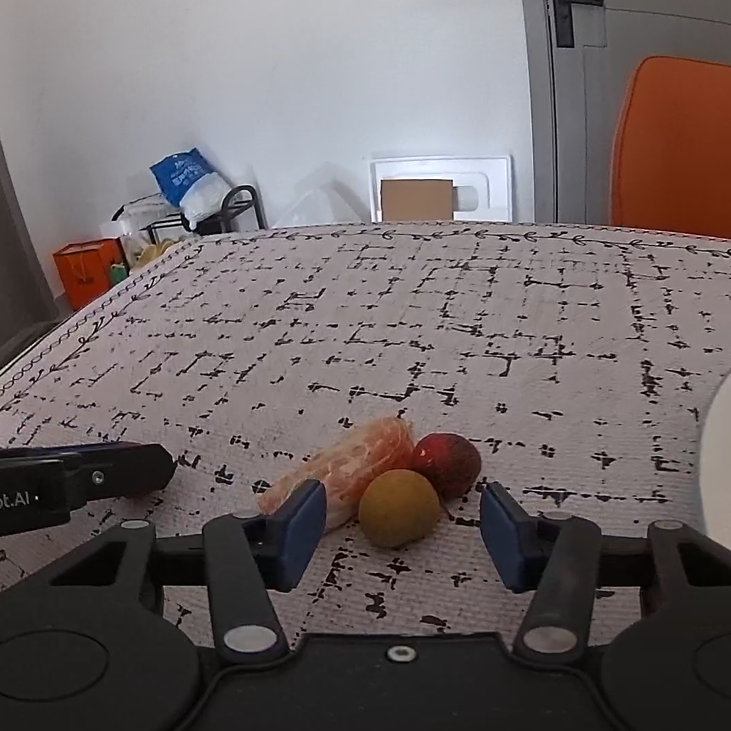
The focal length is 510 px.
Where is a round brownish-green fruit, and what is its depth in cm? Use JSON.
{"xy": [400, 503], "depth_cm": 16.1}
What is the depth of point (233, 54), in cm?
149.2
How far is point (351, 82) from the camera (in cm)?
147.5
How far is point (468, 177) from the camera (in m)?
1.541
